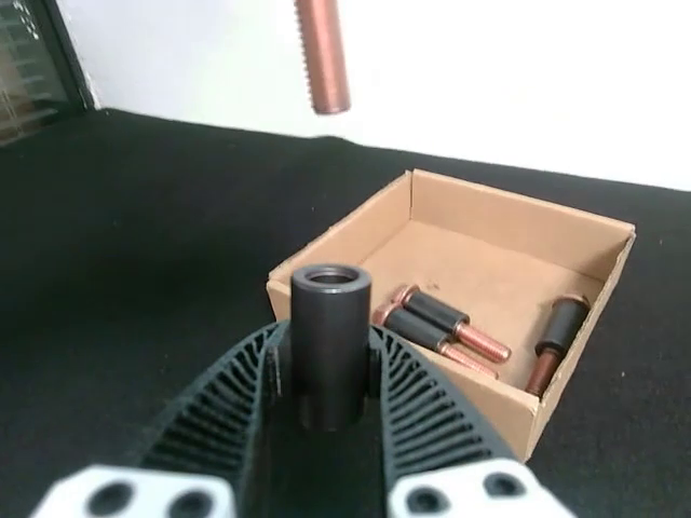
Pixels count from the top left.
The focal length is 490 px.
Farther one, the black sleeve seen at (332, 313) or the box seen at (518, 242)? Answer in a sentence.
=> When the black sleeve seen at (332, 313) and the box seen at (518, 242) are compared by camera distance, the farther is the box.
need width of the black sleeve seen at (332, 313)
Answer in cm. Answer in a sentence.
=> For the black sleeve seen at (332, 313), the width is 1.9 centimeters.
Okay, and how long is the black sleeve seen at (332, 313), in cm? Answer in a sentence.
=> Tip to tip, the black sleeve seen at (332, 313) measures about 4.2 centimeters.
